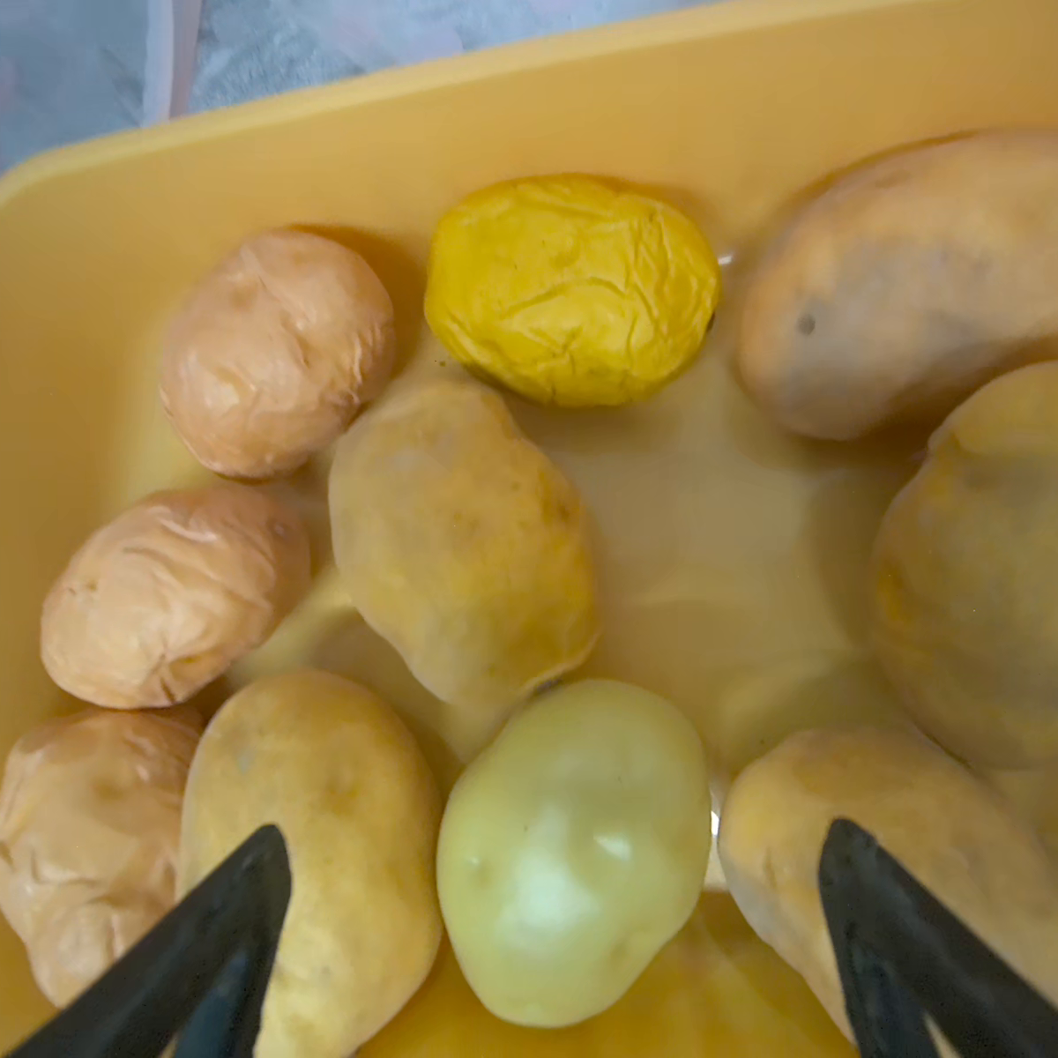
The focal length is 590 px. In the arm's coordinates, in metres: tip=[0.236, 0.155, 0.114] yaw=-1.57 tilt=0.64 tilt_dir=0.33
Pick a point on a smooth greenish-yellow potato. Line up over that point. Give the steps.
Smooth greenish-yellow potato: at (578, 809)
Going straight down, the gripper lands at: (609, 776)
Error right in the picture ≈ -0.007 m
Error up in the picture ≈ -0.007 m
Picture right, in the arm's axes = (cos(yaw), sin(yaw)) = (cos(-1.57), sin(-1.57)) = (0.001, -1.000)
Picture up, in the arm's axes = (-sin(yaw), cos(yaw)) = (1.000, 0.001)
Move = error right * picture right + error up * picture up = -0.007 * (0.001, -1.000) + (-0.007) * (1.000, 0.001) = (-0.007, 0.007) m
Target = tip + move = (0.236, 0.155) + (-0.007, 0.007) = (0.229, 0.162) m
Length of the move = sqrt((-0.007)^2 + 0.007^2) = 0.010 m
Lined up before moving (within 0.02 m)? 0.010 < 0.02, so yes
